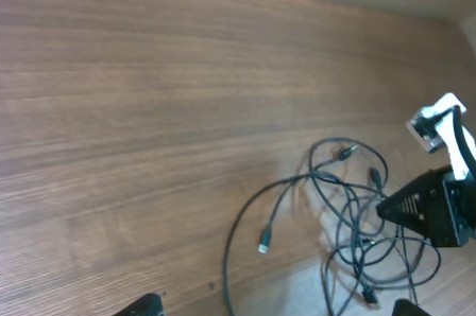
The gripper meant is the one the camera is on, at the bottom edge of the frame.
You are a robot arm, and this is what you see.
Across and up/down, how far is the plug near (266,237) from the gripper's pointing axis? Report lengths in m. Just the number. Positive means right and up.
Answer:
(-0.017, -0.139)
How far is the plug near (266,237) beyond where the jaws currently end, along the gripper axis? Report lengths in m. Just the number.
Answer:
0.247
